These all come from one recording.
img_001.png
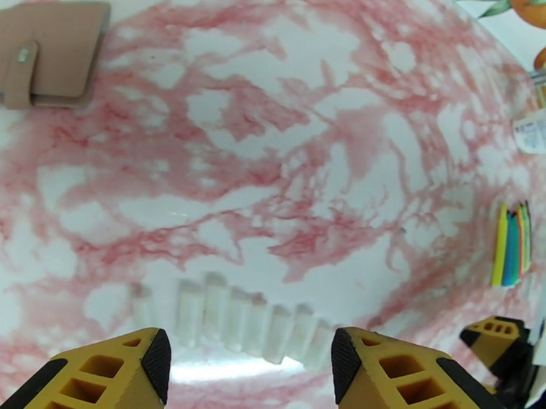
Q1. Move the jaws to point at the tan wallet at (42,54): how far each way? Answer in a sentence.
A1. The sideways and vertical offset from the gripper's axis to the tan wallet at (42,54) is 13.9 cm to the left and 9.8 cm up.

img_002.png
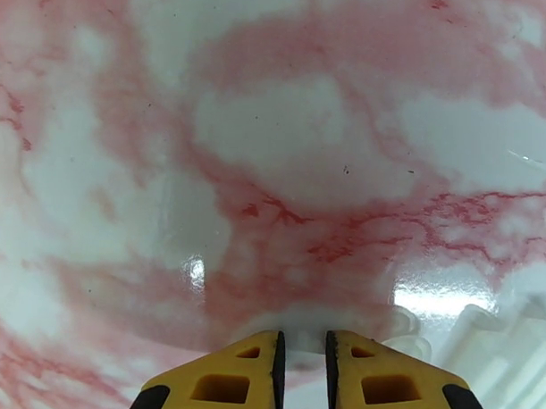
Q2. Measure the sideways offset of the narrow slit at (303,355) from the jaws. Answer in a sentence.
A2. Taken left-right from the claw, the narrow slit at (303,355) is located 0.3 cm to the left.

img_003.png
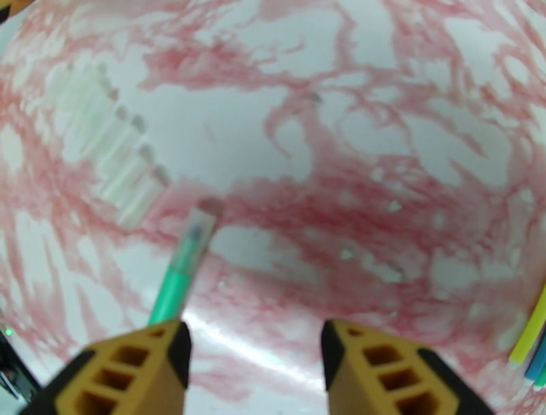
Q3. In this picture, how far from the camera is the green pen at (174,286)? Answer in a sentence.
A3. Seen from the camera, the green pen at (174,286) lies at a depth of 14.5 cm.

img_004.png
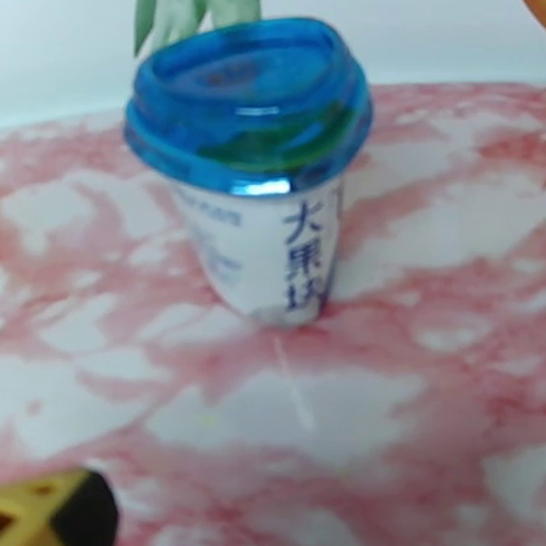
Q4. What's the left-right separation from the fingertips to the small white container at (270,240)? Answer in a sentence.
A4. The lateral offset of the small white container at (270,240) from the gripper fingertips is 3.1 cm to the left.

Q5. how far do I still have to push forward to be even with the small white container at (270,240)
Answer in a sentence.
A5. The small white container at (270,240) lies ahead of the gripper tips, along the gripper axis, by 11.4 cm.

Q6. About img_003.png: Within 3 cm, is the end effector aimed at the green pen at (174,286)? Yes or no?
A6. no

